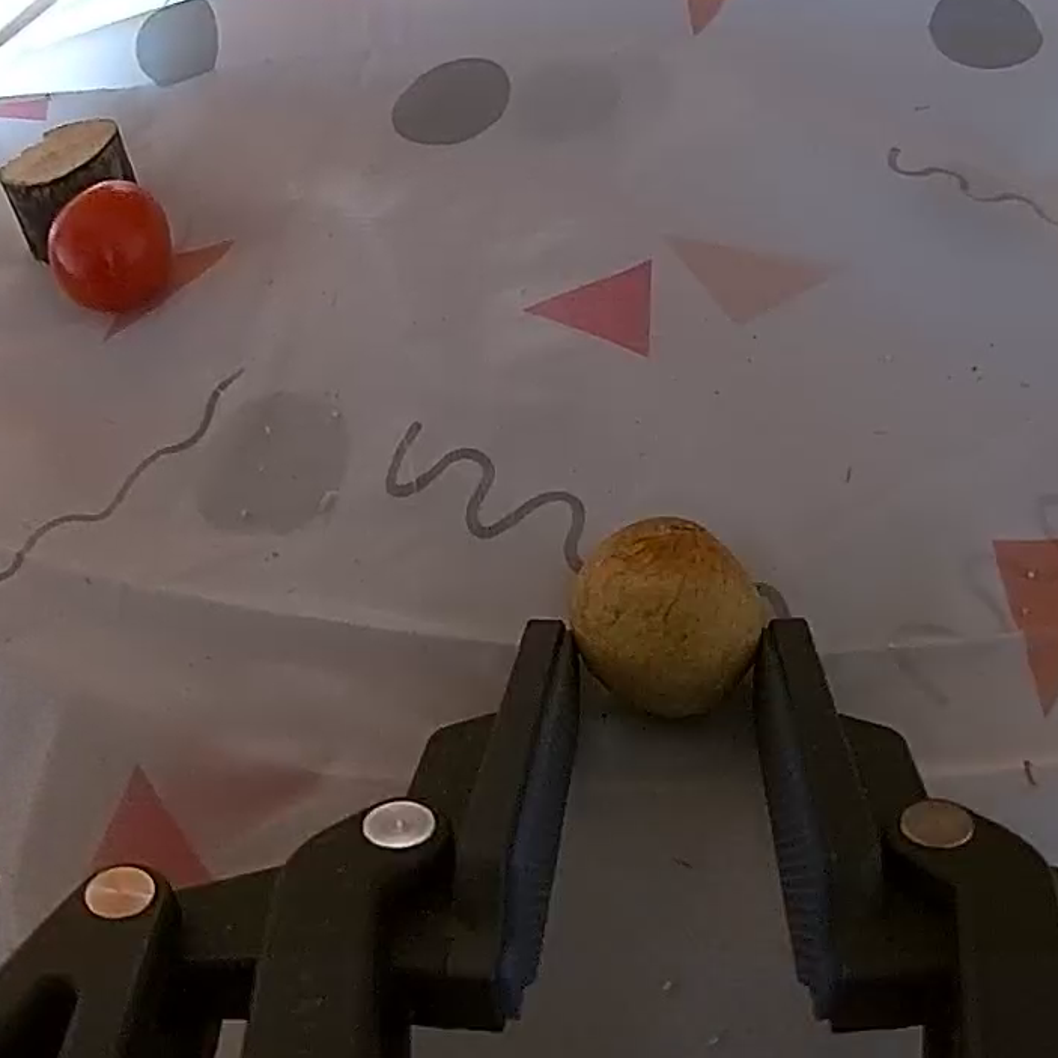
If the red tomato-like fruit at 110,244 is going to bump into the tan round fruit at 670,617 by moving sideways, it has to move which way in the picture, left or right?
right

Using screen coordinates where y increases downward, is the dy needed to move a cursor from the tan round fruit at 670,617 to the red tomato-like fruit at 110,244 positive or negative?
negative

Is the tan round fruit at 670,617's pixel column index in the image higher than the red tomato-like fruit at 110,244's?
yes

Under the convention that brightness falls off with distance from the lens in a depth image, which object shows up more brightly, the red tomato-like fruit at 110,244 or the tan round fruit at 670,617?
the tan round fruit

Suppose someone stood far beyond both objects, looking straight back toward the camera. Which would be nearer to them, the red tomato-like fruit at 110,244 or the tan round fruit at 670,617?
the red tomato-like fruit

